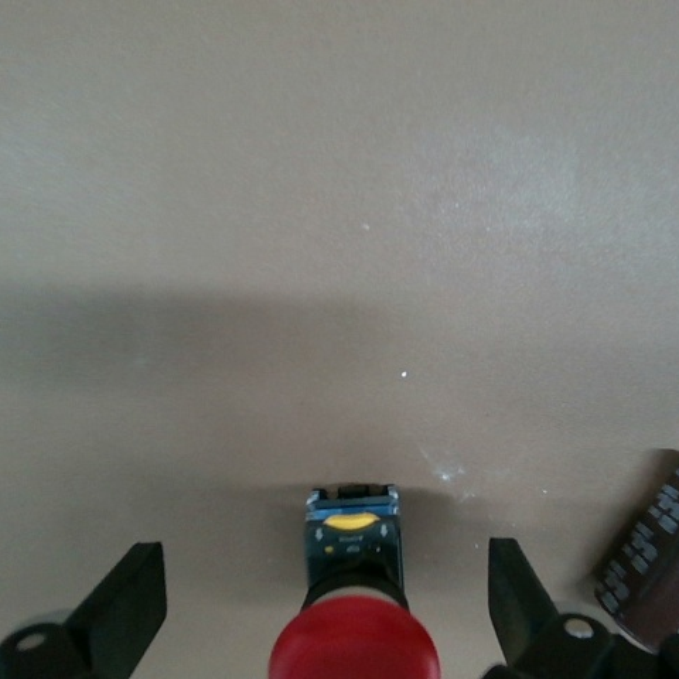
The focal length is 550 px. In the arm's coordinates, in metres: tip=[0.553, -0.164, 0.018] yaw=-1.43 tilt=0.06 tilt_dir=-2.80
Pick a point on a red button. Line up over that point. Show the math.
Red button: pixel (355, 644)
Spot straight below the gripper: (329, 552)
Offset right in the picture ≈ 0.008 m
Offset up in the picture ≈ 0.008 m (measured in the arm's xy plane; from this camera angle, the point appears below the landing spot)
Picture right, in the arm's axes = (cos(yaw), sin(yaw)) = (cos(-1.43), sin(-1.43)) = (0.140, -0.990)
Picture up, in the arm's axes = (-sin(yaw), cos(yaw)) = (0.990, 0.140)
Move = offset right × picture right + offset up × picture up = 0.008 × (0.140, -0.990) + 0.008 × (0.990, 0.140) = (0.009, -0.007) m
New position = tip + move = (0.553, -0.164) + (0.009, -0.007) = (0.562, -0.171) m
Length of the move = √(0.009² + (-0.007)²) = 0.011 m
Lined up before the move (within 0.02 m)? 0.011 < 0.02, so yes
